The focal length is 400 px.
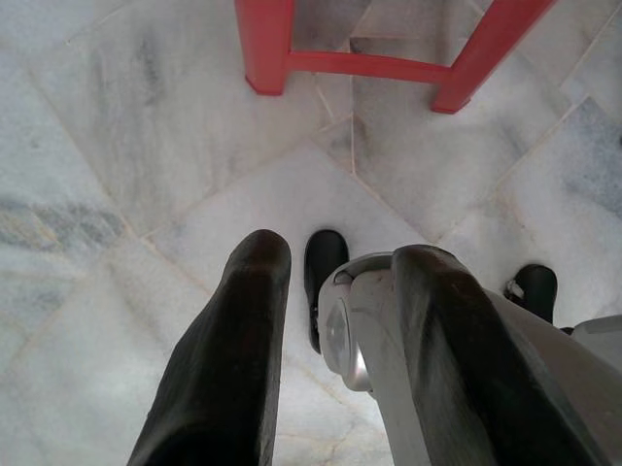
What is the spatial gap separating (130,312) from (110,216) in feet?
0.52

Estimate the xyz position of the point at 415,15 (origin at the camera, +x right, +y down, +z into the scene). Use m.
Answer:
(0.157, -0.340, 0.612)

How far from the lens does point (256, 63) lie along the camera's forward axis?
19.57 inches

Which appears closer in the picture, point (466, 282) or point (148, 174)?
point (466, 282)

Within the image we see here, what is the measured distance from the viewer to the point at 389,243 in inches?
24.98

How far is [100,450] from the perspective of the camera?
2.125 ft

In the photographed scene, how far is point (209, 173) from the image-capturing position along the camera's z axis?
0.62m

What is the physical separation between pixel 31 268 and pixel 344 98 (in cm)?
57.3

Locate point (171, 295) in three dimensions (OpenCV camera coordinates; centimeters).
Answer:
(-23.2, 10.3, 63.4)

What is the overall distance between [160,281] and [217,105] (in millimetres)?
294

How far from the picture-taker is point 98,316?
63.5 centimetres

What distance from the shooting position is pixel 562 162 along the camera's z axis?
63.6cm

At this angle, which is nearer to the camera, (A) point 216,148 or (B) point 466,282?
(B) point 466,282

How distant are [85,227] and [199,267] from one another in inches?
7.67

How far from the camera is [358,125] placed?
2.044 feet

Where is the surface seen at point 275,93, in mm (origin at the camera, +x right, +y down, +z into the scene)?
(-61, -214, 605)

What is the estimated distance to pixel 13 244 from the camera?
62.8 cm

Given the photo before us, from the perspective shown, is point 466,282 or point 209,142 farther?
point 209,142

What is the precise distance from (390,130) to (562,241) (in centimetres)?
33.7

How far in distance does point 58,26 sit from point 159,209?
0.32m

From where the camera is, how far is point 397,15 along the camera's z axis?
0.61 meters
